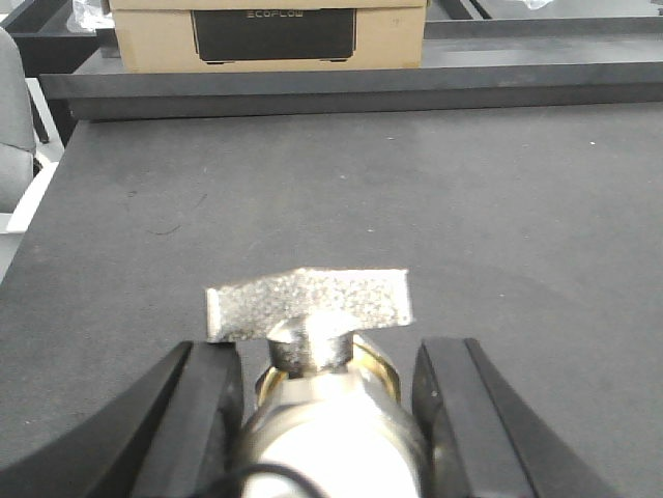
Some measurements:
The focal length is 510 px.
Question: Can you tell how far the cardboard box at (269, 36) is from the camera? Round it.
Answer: 79 cm

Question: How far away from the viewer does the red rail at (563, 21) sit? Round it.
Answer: no red rail in this image

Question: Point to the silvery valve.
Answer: (329, 431)

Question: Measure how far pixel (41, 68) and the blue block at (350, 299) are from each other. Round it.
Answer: blue block not visible

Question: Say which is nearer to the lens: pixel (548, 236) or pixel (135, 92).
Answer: pixel (548, 236)

